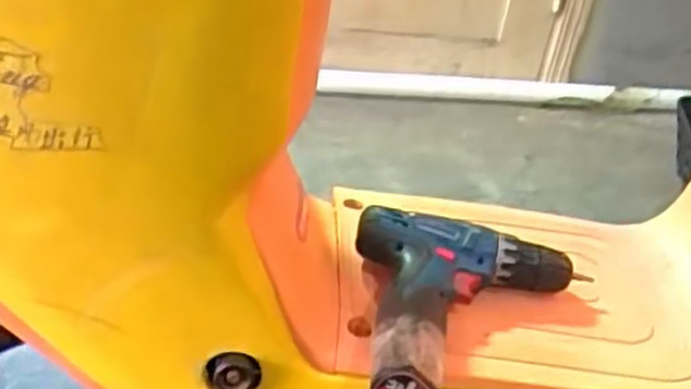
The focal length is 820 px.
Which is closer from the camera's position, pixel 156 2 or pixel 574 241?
pixel 156 2

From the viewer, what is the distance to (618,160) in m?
1.384

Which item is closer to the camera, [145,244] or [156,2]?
[156,2]

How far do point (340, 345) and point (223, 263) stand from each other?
0.399 feet

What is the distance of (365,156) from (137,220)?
0.800m

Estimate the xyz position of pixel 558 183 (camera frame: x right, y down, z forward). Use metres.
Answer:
(0.353, -0.018, 1.340)

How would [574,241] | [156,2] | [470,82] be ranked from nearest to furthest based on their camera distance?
[156,2] → [574,241] → [470,82]

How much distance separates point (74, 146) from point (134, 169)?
0.036 meters

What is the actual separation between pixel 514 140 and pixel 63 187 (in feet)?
3.288

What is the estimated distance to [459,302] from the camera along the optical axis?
25.45 inches

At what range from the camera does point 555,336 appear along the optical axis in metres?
0.661

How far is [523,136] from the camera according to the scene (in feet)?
4.594

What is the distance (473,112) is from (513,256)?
780 millimetres

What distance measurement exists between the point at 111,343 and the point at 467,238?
285mm

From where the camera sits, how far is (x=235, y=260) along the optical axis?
0.561 meters

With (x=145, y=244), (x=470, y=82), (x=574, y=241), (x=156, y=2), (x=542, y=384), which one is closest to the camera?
(x=156, y=2)

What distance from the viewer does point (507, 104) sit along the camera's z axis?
147.4 centimetres

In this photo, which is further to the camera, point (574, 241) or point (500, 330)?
point (574, 241)

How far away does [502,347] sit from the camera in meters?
0.642

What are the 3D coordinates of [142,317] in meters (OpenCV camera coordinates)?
(-0.139, 0.084, 0.565)

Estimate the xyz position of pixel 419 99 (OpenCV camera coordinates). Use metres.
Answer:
(0.129, -0.167, 1.433)

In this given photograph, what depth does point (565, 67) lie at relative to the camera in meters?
1.558

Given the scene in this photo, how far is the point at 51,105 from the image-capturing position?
470 millimetres
